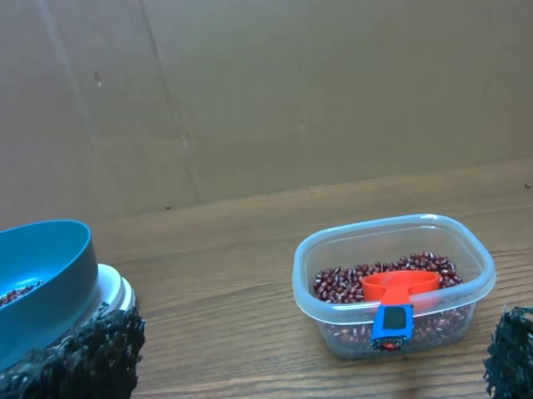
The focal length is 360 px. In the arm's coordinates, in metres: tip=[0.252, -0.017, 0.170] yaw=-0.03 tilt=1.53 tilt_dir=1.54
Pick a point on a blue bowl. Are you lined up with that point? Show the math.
Blue bowl: pixel (41, 251)
Where the gripper would land, going straight down: below the picture
Gap right in the picture ≈ -0.326 m
Gap up in the picture ≈ 0.254 m
Picture right, in the arm's axes = (cos(yaw), sin(yaw)) = (cos(-0.03), sin(-0.03)) = (1.000, -0.030)
Picture up, in the arm's axes = (-sin(yaw), cos(yaw)) = (0.030, 1.000)
Move = gap right * picture right + gap up * picture up = -0.326 * (1.000, -0.030) + 0.254 * (0.030, 1.000) = (-0.318, 0.264) m
New position = tip + move = (0.252, -0.017) + (-0.318, 0.264) = (-0.066, 0.247) m
Distance to move = sqrt((-0.318)^2 + 0.264^2) = 0.413 m
Lined up (within 0.02 m)? 0.413 >= 0.02, so no
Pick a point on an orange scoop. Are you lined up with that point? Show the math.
Orange scoop: pixel (399, 288)
Where the gripper would land, going straight down: below the picture
Gap right in the picture ≈ 0.045 m
Gap up in the picture ≈ 0.142 m
Picture right, in the arm's axes = (cos(yaw), sin(yaw)) = (cos(-0.03), sin(-0.03)) = (1.000, -0.030)
Picture up, in the arm's axes = (-sin(yaw), cos(yaw)) = (0.030, 1.000)
Move = gap right * picture right + gap up * picture up = 0.045 * (1.000, -0.030) + 0.142 * (0.030, 1.000) = (0.049, 0.141) m
New position = tip + move = (0.252, -0.017) + (0.049, 0.141) = (0.301, 0.124) m
Distance to move = sqrt(0.049^2 + 0.141^2) = 0.149 m
Lined up (within 0.02 m)? 0.149 >= 0.02, so no
